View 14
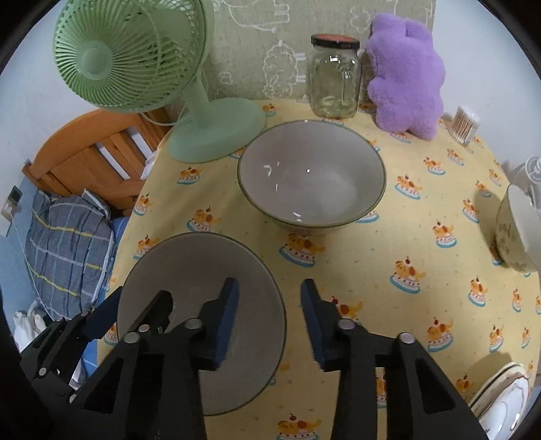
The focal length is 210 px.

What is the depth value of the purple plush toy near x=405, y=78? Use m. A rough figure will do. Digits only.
0.19

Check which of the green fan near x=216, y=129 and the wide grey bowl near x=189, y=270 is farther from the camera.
green fan

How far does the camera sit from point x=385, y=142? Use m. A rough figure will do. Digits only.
0.26

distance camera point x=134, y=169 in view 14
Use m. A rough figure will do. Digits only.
0.51

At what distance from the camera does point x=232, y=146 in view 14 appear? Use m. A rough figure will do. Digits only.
0.28

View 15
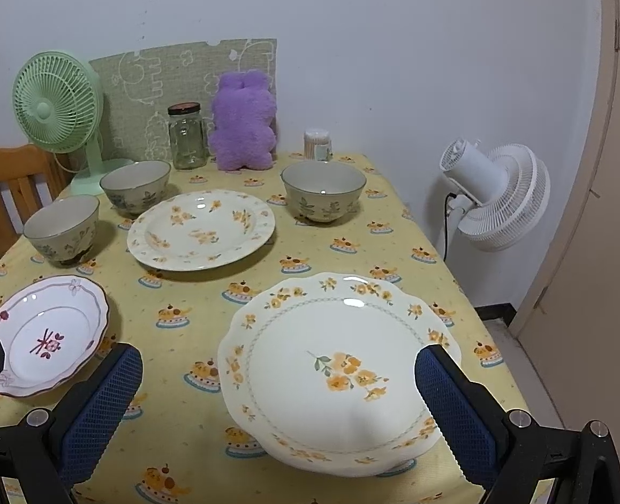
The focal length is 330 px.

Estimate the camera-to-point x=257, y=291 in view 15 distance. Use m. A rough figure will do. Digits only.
0.38

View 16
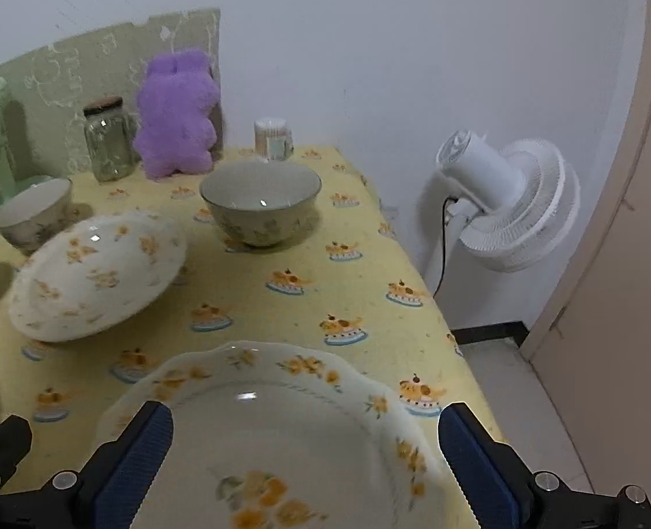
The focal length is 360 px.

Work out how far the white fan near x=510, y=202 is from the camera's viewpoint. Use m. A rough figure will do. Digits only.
0.59

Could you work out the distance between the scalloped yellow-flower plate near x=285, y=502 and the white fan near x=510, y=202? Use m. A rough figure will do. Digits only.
0.60

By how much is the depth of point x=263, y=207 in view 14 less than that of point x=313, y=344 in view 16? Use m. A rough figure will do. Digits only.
0.14

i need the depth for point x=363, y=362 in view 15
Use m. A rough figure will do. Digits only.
0.30

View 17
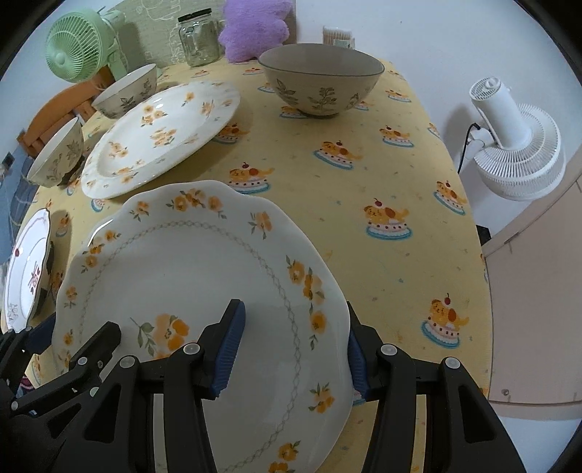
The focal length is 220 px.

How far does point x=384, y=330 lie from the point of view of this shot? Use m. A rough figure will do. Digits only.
0.13

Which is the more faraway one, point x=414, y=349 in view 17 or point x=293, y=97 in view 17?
point x=293, y=97 in view 17

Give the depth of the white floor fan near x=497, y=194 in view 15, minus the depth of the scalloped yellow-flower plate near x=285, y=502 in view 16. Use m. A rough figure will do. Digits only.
0.50

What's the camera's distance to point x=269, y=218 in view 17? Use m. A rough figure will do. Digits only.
0.12

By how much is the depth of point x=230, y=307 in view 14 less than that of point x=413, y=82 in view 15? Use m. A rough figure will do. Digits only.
0.62

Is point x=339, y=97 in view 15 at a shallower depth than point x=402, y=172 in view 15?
yes

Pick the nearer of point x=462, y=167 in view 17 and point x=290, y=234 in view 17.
point x=290, y=234 in view 17

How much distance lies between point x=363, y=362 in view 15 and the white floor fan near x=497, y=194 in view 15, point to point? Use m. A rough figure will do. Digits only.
0.60

